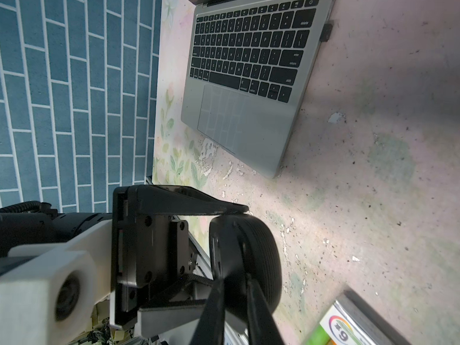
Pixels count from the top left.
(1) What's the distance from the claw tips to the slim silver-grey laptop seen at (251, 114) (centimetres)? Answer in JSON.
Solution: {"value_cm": 24.5}
